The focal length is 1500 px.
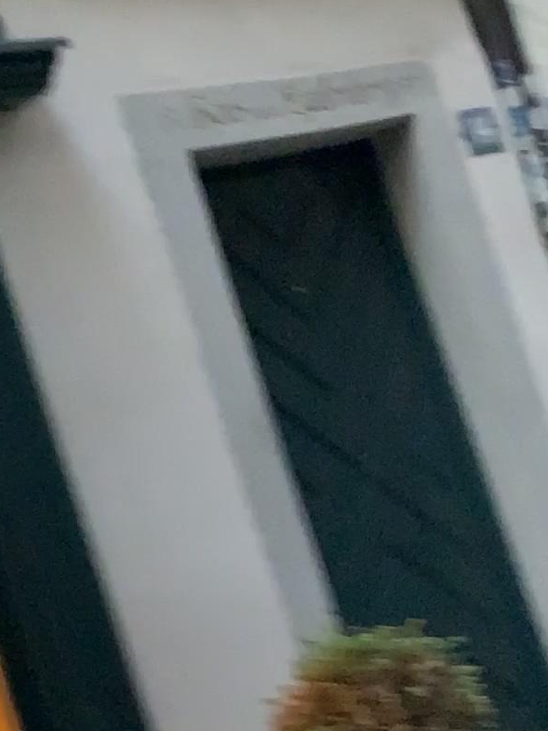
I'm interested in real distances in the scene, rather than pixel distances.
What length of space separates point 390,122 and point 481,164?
0.38 meters

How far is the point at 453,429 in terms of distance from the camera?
4.81 meters

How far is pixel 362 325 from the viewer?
465 centimetres

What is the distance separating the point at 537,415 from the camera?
4.83 m

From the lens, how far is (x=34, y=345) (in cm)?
344

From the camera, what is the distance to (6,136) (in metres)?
3.47

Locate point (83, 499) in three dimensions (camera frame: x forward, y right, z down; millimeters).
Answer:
(3457, -435, 304)

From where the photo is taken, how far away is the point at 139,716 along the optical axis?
342cm

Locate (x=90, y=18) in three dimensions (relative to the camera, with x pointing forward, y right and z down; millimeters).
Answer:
(3776, -470, -888)

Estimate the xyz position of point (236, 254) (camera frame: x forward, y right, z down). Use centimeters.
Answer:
(441, -11, -33)

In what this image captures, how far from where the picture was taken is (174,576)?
3.61 m

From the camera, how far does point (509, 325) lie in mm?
4829

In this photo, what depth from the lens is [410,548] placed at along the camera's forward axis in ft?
15.2
